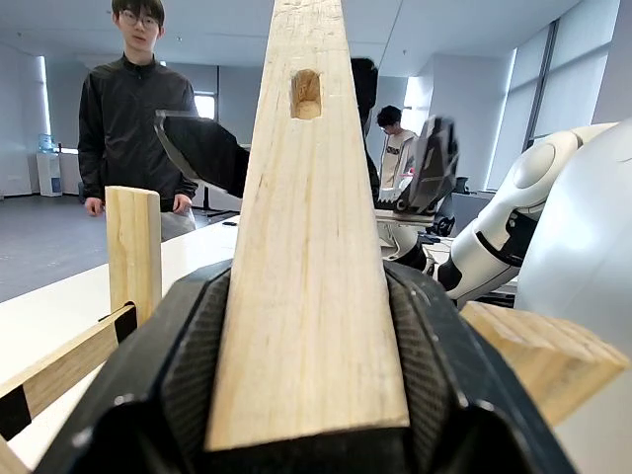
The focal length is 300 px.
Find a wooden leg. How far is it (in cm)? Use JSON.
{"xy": [132, 209], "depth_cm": 23.9}
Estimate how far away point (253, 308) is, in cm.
7.1
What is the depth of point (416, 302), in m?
0.067
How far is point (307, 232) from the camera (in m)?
0.082
